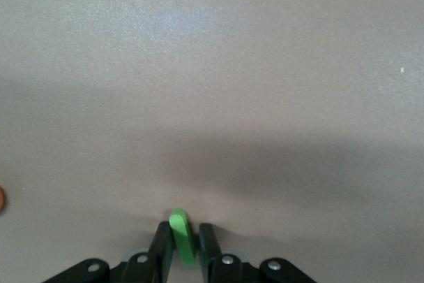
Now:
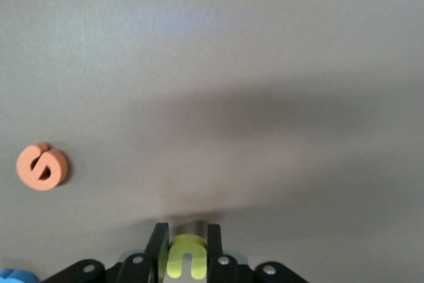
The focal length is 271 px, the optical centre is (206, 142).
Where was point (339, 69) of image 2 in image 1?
[278, 218]
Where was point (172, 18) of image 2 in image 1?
[146, 118]
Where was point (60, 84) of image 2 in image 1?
[24, 131]
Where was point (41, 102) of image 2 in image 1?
[1, 139]
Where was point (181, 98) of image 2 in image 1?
[129, 187]
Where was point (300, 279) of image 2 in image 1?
on the gripper
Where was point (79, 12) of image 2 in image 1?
[66, 79]
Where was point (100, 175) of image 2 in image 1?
[30, 222]
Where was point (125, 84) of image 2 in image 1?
[84, 155]
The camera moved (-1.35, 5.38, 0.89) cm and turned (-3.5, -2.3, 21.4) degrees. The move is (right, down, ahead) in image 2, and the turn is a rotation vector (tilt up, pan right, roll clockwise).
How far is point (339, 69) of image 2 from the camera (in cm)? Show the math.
In image 1: (278, 218)
Lens distortion: small
With the camera's turn undone = (278, 218) rotated by (3.5, 2.3, -21.4) degrees = (308, 168)
Shift in y = 168 − 69 = 99 px
Pixels from centre = 168 − 142 = 26 px
Depth = (focal length × move down − pixels from centre × move ahead) ÷ shift = (271 × 5.38 − 26 × 0.89) ÷ 99 = (1457.98 − 23.14) ÷ 99 = 1434.84 ÷ 99 = 14.5 cm
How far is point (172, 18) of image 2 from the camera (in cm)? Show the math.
In image 1: (146, 118)
Lens distortion: small
With the camera's turn undone = (146, 118) rotated by (3.5, 2.3, -21.4) degrees = (149, 123)
Shift in y = 123 − 18 = 105 px
Pixels from centre = 123 − 142 = -19 px
Depth = (focal length × move down − pixels from centre × move ahead) ÷ shift = (271 × 5.38 − (-19) × 0.89) ÷ 105 = (1457.98 − (-16.91)) ÷ 105 = 1474.89 ÷ 105 = 14.0 cm
